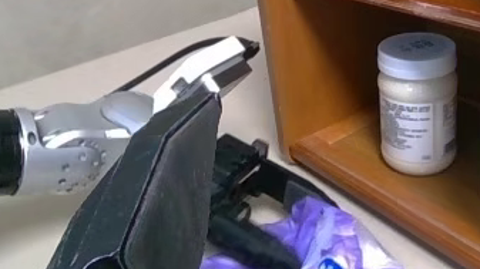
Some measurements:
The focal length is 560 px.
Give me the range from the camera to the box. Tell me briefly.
About 30.0 centimeters.
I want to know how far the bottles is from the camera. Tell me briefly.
36.7 centimeters, roughly.
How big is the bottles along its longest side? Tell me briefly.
It's about 9.9 centimeters long.
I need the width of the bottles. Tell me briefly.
That'd be about 5.3 centimeters.
